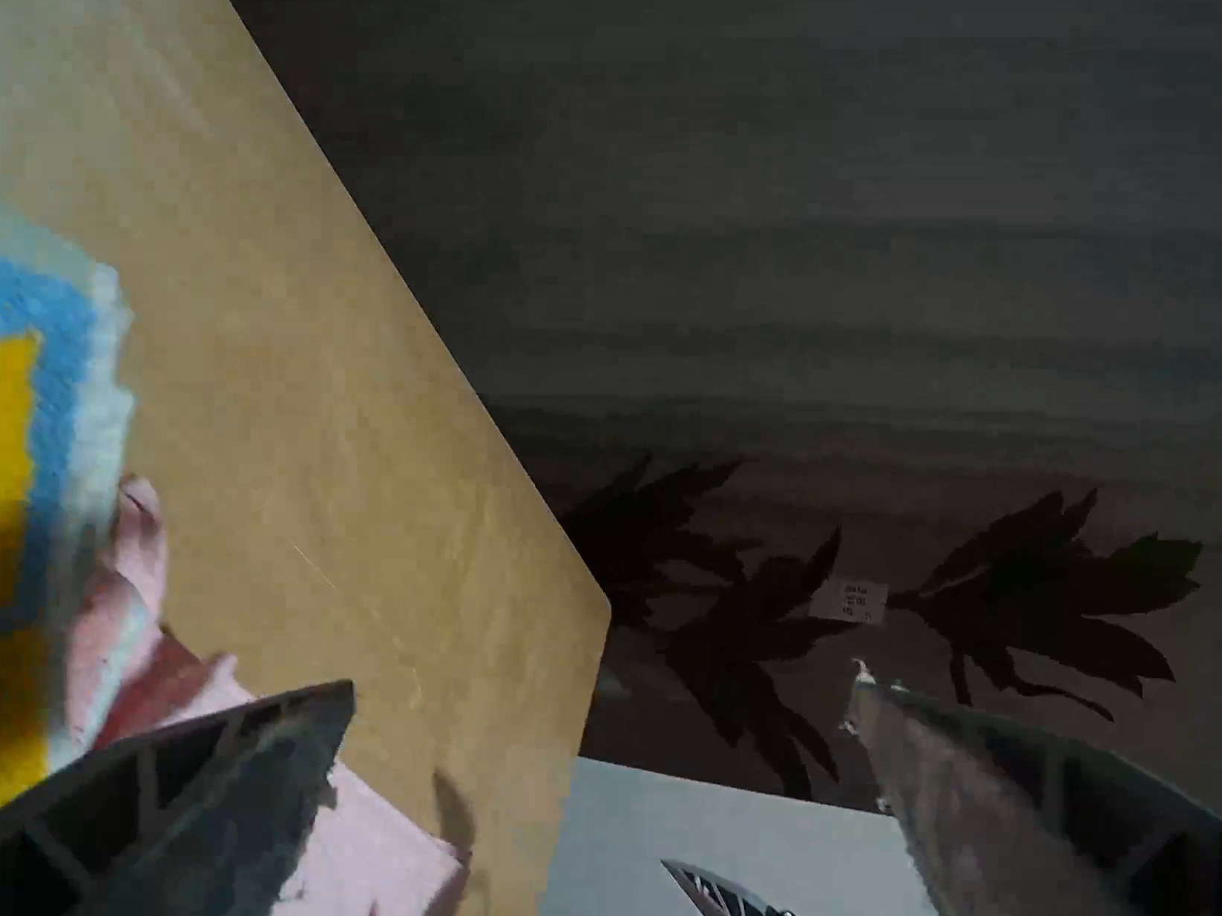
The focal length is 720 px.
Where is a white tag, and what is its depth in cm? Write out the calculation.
Position in the image: (843, 599)
Opposite edges: (813, 594), (885, 605)
Size in the image = √((885 − 813)² + (605 − 594)²) = 73 px
Actual size ≈ 12.0 cm
Depth = focal length × actual size / size in the image = 720 × 12.0 / 73 = 118.4 cm
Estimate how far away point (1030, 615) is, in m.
1.099
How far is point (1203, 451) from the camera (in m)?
1.072
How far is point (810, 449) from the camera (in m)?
1.308
